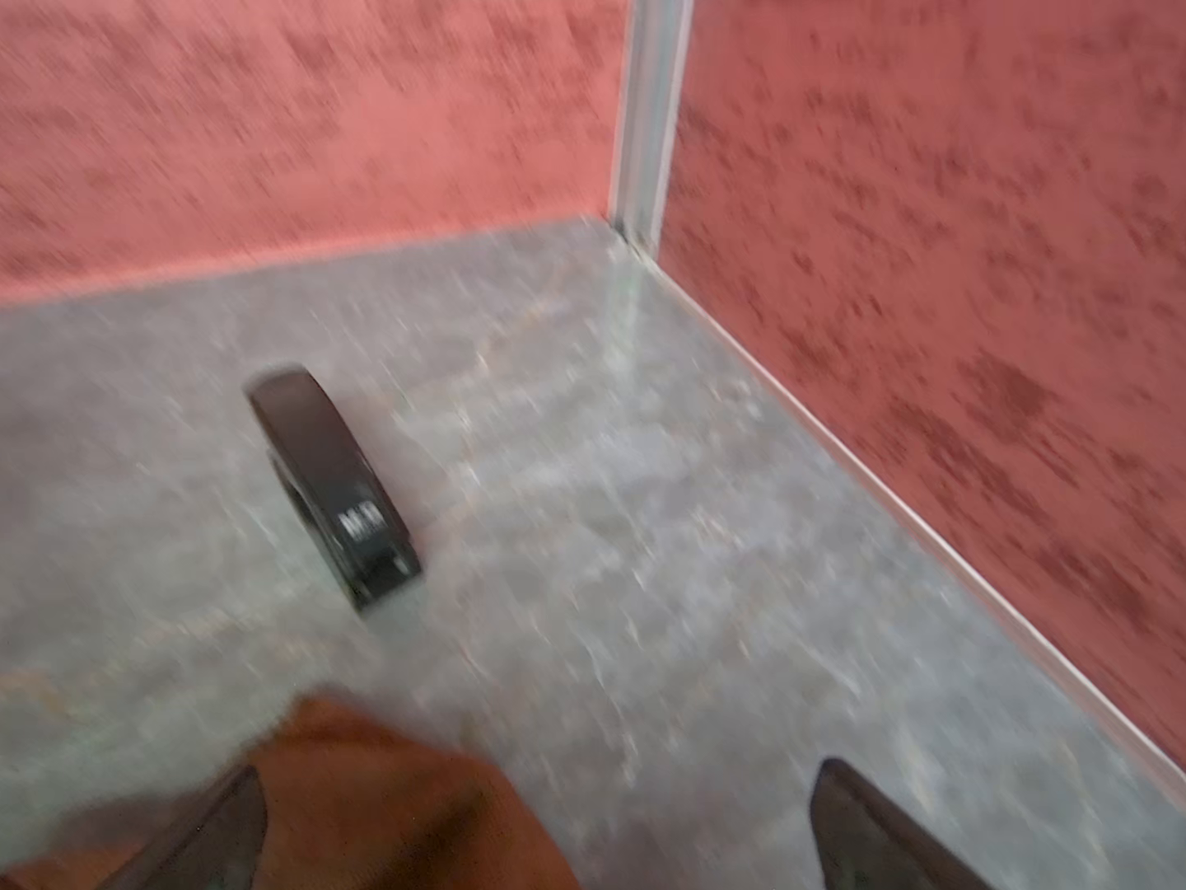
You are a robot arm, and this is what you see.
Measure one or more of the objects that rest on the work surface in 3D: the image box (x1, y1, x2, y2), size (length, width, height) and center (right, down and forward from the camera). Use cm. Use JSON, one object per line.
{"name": "black stapler", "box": [247, 366, 422, 611], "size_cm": [10.1, 3.0, 4.6], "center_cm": [-11.0, 1.9, 22.0]}

